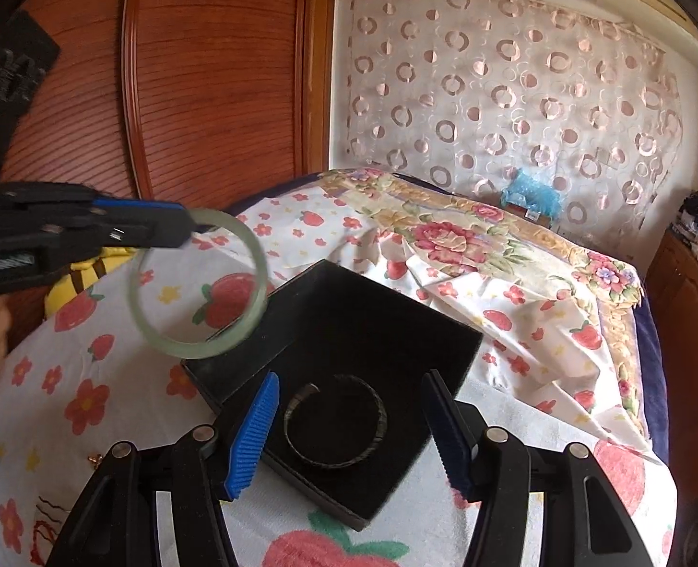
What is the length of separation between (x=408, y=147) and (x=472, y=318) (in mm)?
1590

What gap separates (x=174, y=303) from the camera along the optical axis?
26.0 centimetres

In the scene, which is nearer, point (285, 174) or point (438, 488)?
point (438, 488)

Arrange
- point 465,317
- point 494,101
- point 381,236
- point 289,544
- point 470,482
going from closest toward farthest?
point 470,482
point 289,544
point 465,317
point 381,236
point 494,101

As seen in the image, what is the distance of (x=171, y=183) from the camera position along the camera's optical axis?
75.6cm

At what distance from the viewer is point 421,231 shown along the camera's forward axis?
3.158 feet

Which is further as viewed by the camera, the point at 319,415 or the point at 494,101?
the point at 494,101

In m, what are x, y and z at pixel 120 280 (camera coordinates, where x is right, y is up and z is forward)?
(-0.285, 0.009, 0.288)

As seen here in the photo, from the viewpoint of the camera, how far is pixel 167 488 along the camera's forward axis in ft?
0.186

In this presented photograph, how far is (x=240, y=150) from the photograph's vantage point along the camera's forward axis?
3.087ft

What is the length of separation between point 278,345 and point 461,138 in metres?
1.860

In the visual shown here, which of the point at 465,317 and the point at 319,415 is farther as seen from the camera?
the point at 465,317

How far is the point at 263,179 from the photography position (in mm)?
1094

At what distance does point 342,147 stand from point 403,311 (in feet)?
7.206

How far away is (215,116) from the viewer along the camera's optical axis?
78.5 centimetres

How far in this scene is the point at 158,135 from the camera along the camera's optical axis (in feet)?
2.118

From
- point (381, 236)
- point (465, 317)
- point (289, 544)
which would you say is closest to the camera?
point (289, 544)

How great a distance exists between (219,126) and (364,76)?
137.6 centimetres

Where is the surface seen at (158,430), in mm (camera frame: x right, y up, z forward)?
(-134, -100, 156)

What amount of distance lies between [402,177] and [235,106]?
811 millimetres

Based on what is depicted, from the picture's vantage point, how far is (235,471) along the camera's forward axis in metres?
0.065

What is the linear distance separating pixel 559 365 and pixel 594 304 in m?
0.453

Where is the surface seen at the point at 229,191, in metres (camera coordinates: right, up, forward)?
(-0.429, 0.338, 0.973)
